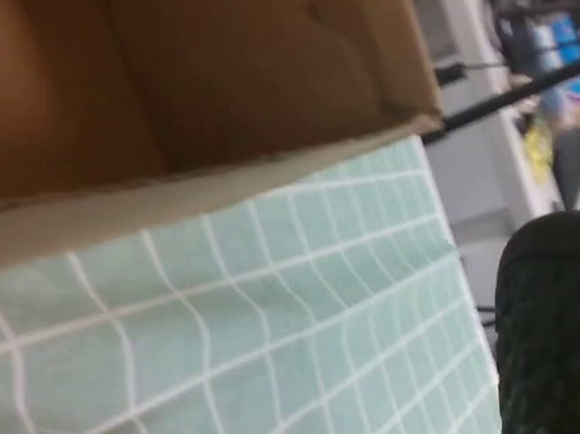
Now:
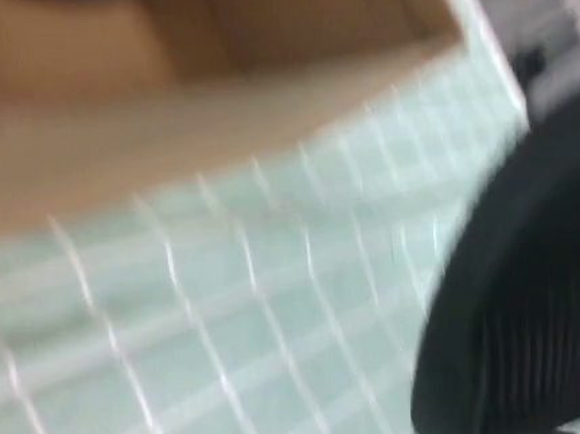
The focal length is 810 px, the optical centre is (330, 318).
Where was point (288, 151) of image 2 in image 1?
[192, 226]
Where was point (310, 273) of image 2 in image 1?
[204, 389]
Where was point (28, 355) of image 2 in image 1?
out of view
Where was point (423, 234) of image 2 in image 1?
[332, 333]
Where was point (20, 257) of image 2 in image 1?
out of view
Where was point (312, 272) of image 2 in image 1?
[208, 387]
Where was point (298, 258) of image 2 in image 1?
[191, 369]
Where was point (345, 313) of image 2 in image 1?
out of view
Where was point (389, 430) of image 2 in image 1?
out of view
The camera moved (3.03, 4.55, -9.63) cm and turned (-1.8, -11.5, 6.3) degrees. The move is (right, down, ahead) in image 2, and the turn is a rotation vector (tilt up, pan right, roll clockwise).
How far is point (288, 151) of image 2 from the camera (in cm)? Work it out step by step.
In image 1: (192, 226)
Lens distortion: small
With the camera's turn undone = (192, 226) rotated by (1.8, 11.5, -6.3) degrees = (345, 208)
Disparity in x = 345 - 288 = 57 px
Pixels from centre = 345 - 330 = 15 px
Depth = (focal length * move right - pixels from centre * move ahead) / disparity = (810 * 3.03 - 15 * (-9.63)) / 57 = (2454.3 - (-144.45)) / 57 = 2598.75 / 57 = 45.6 cm
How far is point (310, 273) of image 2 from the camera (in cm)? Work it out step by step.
In image 1: (204, 389)
Lens distortion: small
With the camera's turn undone = (204, 389) rotated by (1.8, 11.5, -6.3) degrees = (374, 367)
Disparity in y = 367 - 273 = 94 px
Pixels from centre = 367 - 318 = 49 px
Depth = (focal length * move down - pixels from centre * move ahead) / disparity = (810 * 4.55 - 49 * (-9.63)) / 94 = (3685.5 - (-471.87)) / 94 = 4157.37 / 94 = 44.2 cm
